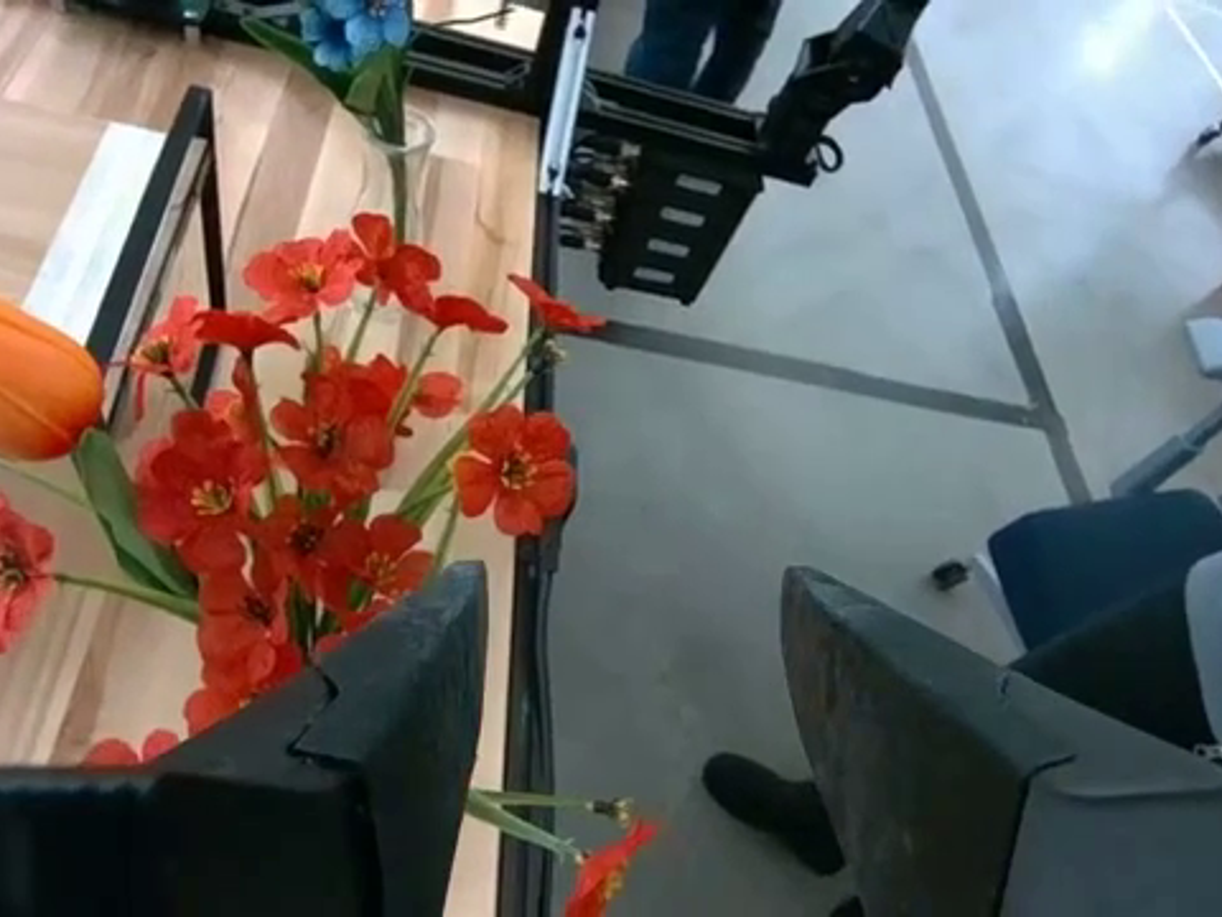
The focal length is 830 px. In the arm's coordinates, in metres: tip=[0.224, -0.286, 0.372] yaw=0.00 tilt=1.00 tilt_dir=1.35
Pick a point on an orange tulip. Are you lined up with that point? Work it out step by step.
Orange tulip: at (1, 373)
Where the gripper would land if lowered vertically: below the picture
Error right in the picture: about -0.117 m
Error up in the picture: about 0.072 m
Picture right, in the arm's axes = (cos(yaw), sin(yaw)) = (cos(0.00), sin(0.00)) = (1.000, 0.000)
Picture up, in the arm's axes = (-sin(yaw), cos(yaw)) = (0.000, 1.000)
Move = error right * picture right + error up * picture up = -0.117 * (1.000, 0.000) + 0.072 * (0.000, 1.000) = (-0.117, 0.072) m
New position = tip + move = (0.224, -0.286) + (-0.117, 0.072) = (0.107, -0.214) m
Distance to move = sqrt((-0.117)^2 + 0.072^2) = 0.137 m
Lined up (within 0.02 m)? 0.137 >= 0.02, so no
